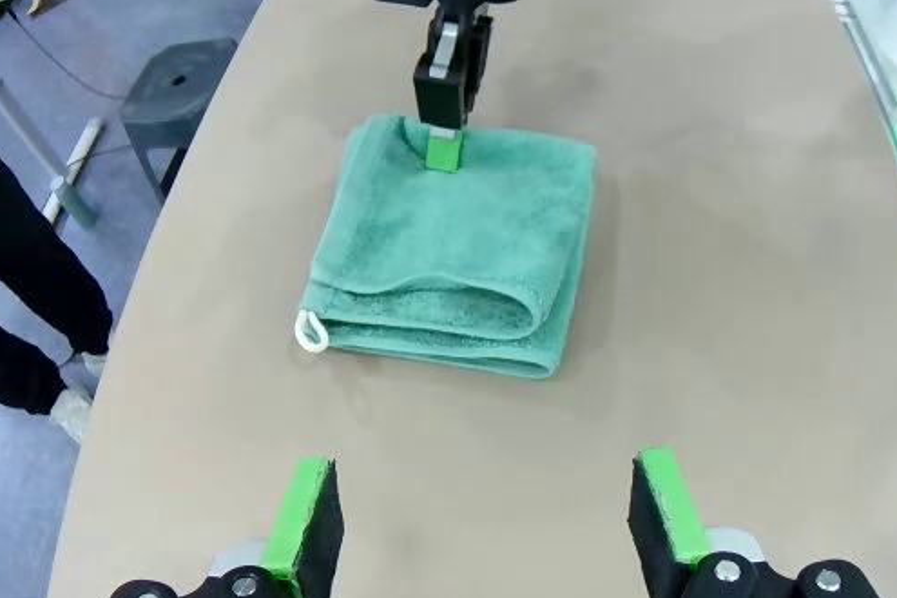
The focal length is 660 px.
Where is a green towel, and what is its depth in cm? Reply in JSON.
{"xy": [441, 267], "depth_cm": 41.2}
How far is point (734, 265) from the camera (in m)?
0.421
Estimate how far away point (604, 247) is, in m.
0.437
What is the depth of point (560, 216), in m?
0.422
